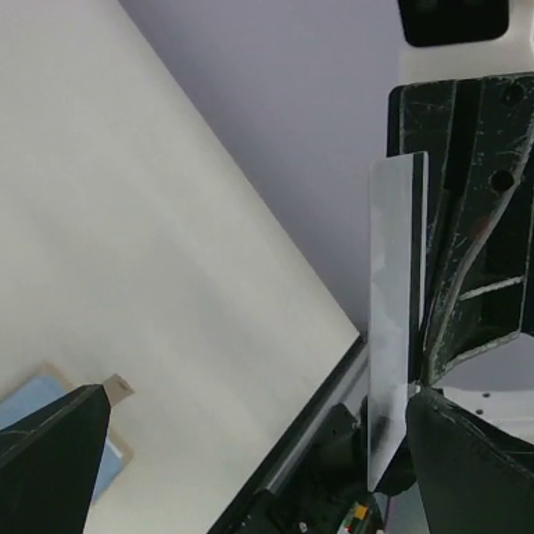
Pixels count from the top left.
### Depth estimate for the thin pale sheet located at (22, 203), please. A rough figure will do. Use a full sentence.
The thin pale sheet lies at roughly 0.49 m from the camera.

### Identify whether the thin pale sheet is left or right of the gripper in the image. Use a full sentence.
To line up with the thin pale sheet, the gripper must shift left.

